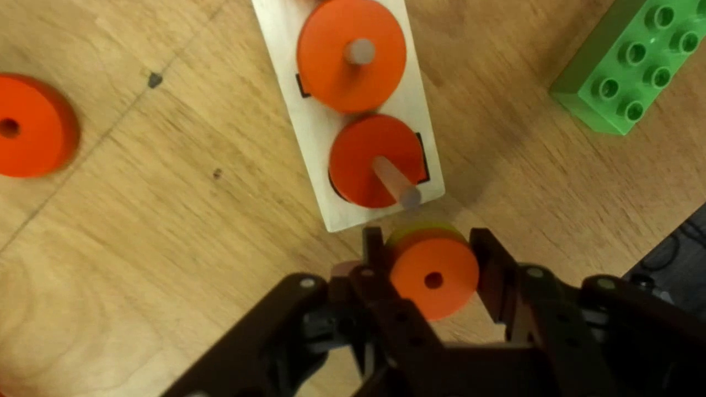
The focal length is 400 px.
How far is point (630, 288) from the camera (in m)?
0.117
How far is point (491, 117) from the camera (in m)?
0.179
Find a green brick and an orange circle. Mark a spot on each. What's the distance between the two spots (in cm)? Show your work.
Green brick: pixel (618, 78), depth ~ 16.3 cm
Orange circle: pixel (441, 298), depth ~ 15.6 cm
Offset in the image plane ~ 11.3 cm
Depth offset = 16.3 - 15.6 = 0.7 cm
Total distance = sqrt(offset in the image plane**2 + depth offset**2) = sqrt(11.3**2 + 0.7**2) = 11.3 cm
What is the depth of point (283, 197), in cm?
17.4
